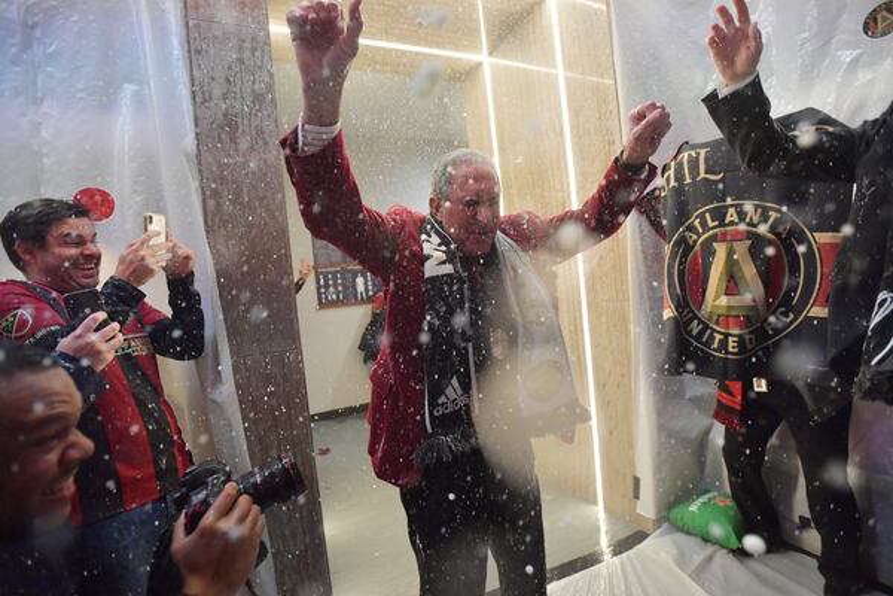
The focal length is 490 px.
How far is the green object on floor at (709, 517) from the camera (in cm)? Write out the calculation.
Edge pixels: (670, 509), (742, 536)
Physical size ≈ 26.5 cm
Size in the image = √((742 − 670)² + (536 − 509)²) = 77 px
Depth = focal length × physical size / size in the image = 490 × 26.5 / 77 = 168.6 cm
